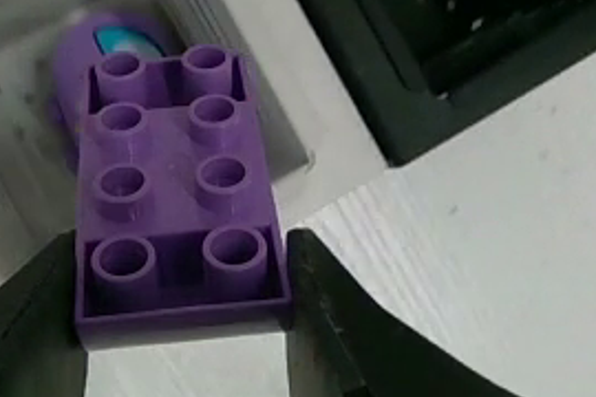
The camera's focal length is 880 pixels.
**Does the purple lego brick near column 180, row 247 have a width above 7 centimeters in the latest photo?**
nope

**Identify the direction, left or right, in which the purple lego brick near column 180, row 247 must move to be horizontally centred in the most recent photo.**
right

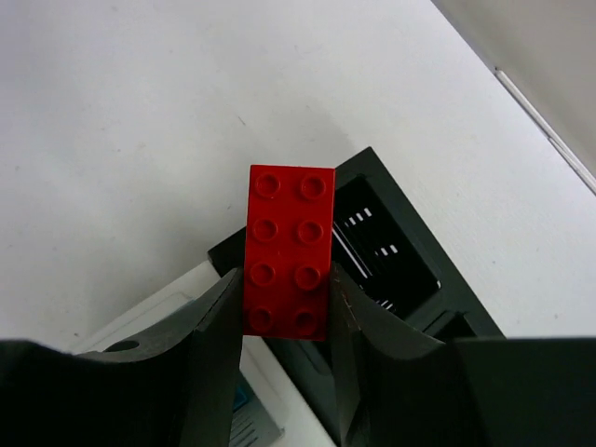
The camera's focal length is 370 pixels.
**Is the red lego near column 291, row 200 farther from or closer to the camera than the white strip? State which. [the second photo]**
closer

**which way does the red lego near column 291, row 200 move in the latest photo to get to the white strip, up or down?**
down

